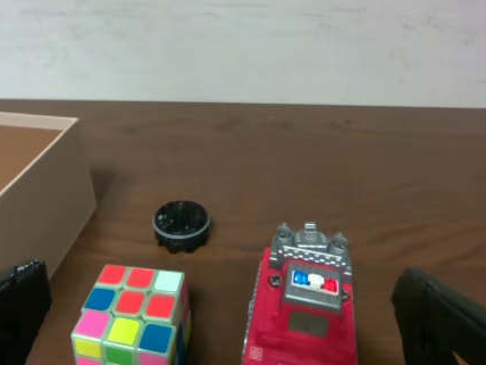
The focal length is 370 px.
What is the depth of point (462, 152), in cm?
49.6
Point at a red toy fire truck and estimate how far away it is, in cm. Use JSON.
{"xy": [301, 325], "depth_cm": 21.0}
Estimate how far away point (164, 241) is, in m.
0.33
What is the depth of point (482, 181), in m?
0.44
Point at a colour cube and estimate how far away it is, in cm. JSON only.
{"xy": [132, 331], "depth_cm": 20.3}
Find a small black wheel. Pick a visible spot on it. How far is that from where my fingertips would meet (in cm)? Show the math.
Where the fingertips would meet: at (217, 294), depth ~ 9.5 cm
Small black wheel: at (182, 221), depth ~ 34.3 cm
Ahead = object depth - fingertip depth = 34.3 - 9.5 = 24.8 cm
Right of the fingertips ~ -3.3 cm
Down from the fingertips ~ 2.3 cm
Distance = sqrt(ahead**2 + right**2 + down**2) = sqrt(24.8**2 + (-3.3)**2 + 2.3**2) = 25.1 cm
